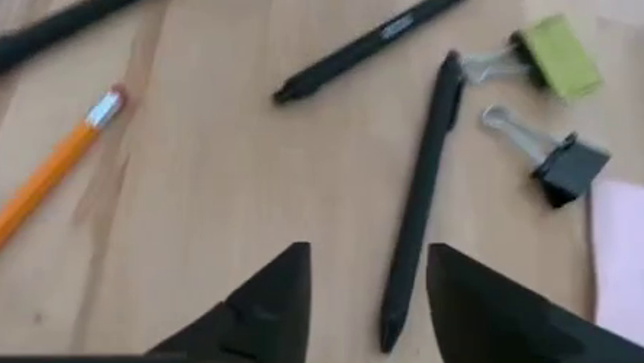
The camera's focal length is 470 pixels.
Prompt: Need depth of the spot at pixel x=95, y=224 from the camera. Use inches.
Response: ~6.4 inches

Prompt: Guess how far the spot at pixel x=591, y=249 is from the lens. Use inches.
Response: ~7.9 inches

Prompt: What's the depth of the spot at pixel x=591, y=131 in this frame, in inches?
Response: ~9.1 inches

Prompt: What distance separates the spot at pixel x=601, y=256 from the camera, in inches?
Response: ~7.6 inches

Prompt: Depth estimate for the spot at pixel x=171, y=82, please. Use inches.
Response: ~7.7 inches

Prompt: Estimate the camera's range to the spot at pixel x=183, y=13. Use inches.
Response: ~8.4 inches

